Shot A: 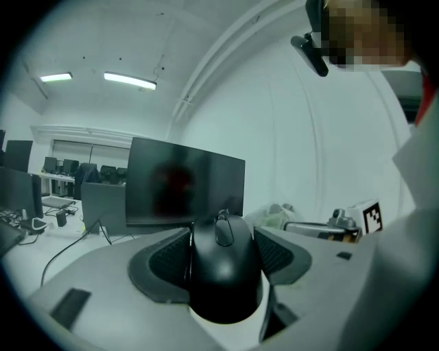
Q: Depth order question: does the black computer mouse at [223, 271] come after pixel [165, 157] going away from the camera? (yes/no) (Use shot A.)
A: no
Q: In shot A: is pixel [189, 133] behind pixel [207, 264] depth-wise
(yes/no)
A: yes
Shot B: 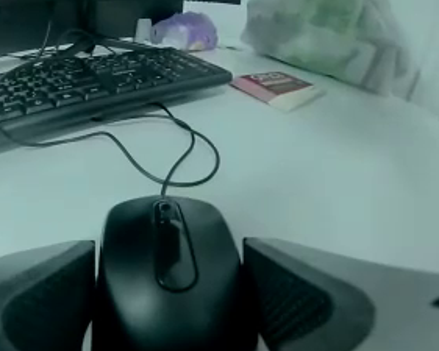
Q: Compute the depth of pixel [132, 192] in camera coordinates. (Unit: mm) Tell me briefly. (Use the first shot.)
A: That's 332 mm.
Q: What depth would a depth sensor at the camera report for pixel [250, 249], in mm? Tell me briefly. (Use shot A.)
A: I'd estimate 91 mm.
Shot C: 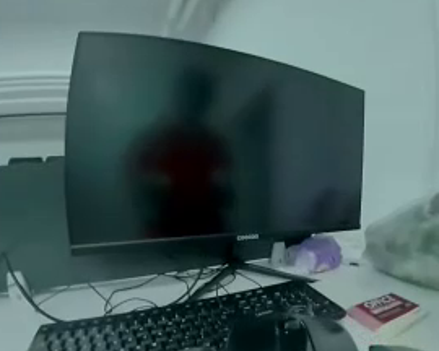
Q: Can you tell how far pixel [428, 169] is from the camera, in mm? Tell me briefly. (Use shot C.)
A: 540 mm or so.
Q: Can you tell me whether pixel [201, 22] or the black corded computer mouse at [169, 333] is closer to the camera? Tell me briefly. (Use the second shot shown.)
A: The black corded computer mouse at [169, 333] is closest.
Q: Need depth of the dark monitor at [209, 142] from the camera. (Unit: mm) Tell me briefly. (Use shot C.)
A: Roughly 449 mm from the viewpoint.
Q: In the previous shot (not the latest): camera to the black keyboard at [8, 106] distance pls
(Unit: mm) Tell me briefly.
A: 131 mm.
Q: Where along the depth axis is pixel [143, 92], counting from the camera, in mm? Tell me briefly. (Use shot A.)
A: It's about 2046 mm away.
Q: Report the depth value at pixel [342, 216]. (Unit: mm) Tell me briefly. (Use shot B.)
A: That's 169 mm.
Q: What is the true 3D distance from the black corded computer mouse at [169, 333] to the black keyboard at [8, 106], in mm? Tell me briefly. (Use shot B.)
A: Approximately 188 mm.
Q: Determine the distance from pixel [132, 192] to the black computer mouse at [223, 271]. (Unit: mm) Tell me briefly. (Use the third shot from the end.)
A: Around 437 mm, point to point.
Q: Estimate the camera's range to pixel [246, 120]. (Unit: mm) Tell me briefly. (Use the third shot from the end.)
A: It's 983 mm away.
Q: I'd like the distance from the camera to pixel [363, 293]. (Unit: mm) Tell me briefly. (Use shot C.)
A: Looks like 402 mm.
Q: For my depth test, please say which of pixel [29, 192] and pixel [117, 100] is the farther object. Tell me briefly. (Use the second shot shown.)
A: Pixel [117, 100] is more distant.
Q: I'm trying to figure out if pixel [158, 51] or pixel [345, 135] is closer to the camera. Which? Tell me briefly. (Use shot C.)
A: The closer one is pixel [158, 51].
